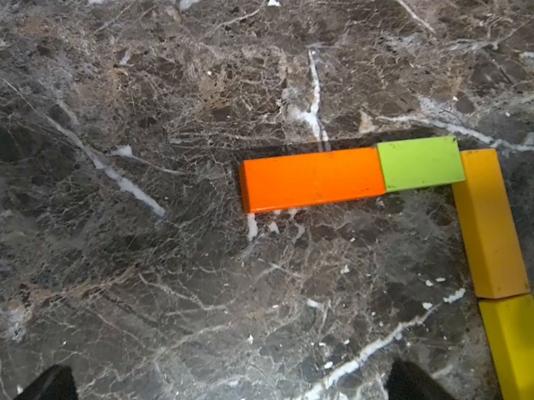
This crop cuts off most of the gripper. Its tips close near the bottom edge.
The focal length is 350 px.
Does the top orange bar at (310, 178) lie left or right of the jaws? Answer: right
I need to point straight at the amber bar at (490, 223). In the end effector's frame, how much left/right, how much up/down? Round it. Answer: right 0.17 m, down 0.04 m
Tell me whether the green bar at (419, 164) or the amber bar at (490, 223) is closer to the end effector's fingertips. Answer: the green bar
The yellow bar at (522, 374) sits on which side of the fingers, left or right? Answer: right
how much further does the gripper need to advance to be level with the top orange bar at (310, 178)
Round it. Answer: approx. 0.13 m
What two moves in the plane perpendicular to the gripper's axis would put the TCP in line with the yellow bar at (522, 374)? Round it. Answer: right 0.18 m, down 0.11 m
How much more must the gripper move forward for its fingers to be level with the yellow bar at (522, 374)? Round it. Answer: approx. 0.08 m
